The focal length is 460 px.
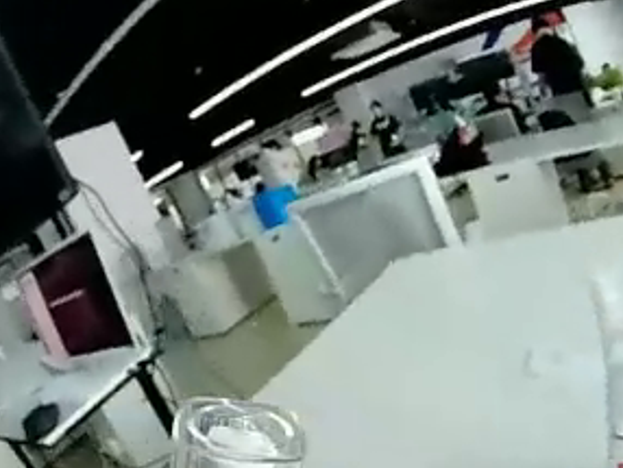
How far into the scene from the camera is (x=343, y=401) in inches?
23.80

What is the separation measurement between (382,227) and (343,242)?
12.6 centimetres

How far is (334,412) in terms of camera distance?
58.5cm

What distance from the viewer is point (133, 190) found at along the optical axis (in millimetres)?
4779

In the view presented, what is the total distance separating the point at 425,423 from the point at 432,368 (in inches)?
4.94

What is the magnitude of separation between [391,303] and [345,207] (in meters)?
0.429

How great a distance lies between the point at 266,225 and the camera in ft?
10.603

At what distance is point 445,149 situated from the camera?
2468mm

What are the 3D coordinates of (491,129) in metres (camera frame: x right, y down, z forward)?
(1.618, -0.992, 3.868)

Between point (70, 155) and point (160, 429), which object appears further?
point (70, 155)

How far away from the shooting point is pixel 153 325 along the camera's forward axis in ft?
14.756

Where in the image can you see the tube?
(619, 384)

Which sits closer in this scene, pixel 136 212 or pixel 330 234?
pixel 330 234

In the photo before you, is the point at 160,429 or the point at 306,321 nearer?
the point at 160,429

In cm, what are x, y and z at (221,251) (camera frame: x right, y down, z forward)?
(-71.3, 13.5, 362.8)

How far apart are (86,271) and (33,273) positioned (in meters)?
0.191

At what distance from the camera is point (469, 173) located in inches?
90.24

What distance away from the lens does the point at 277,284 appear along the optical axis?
322.3cm
